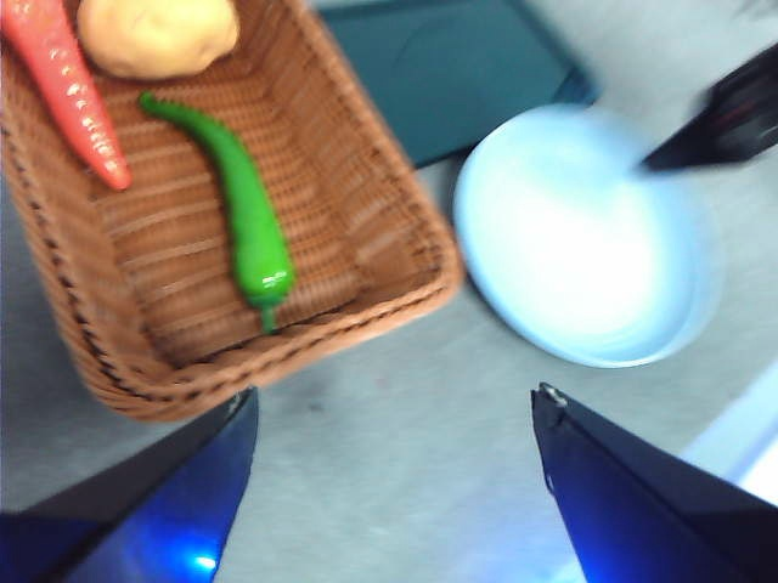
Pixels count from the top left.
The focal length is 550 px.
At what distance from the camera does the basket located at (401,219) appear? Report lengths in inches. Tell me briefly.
The basket sits 12.8 inches from the camera.
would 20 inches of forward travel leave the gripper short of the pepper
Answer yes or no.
No
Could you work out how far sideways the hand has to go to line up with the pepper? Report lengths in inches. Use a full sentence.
Laterally, the pepper lies away from the gripper tips by 3.4 inches to the left.
